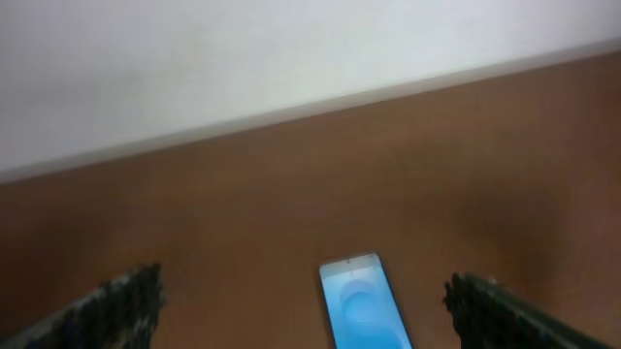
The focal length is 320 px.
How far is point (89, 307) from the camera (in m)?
0.068
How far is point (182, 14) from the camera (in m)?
0.447
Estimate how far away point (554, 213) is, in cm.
39.9
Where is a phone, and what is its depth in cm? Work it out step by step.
Pixel: (363, 311)
Edge pixels: (329, 315), (394, 299)
Size in pixels = sqrt((394 - 329)^2 + (315 - 299)^2) = 67 px
True size ≈ 7.4 cm
Depth = focal length * true size / size in pixels = 320 * 7.4 / 67 = 35.3 cm
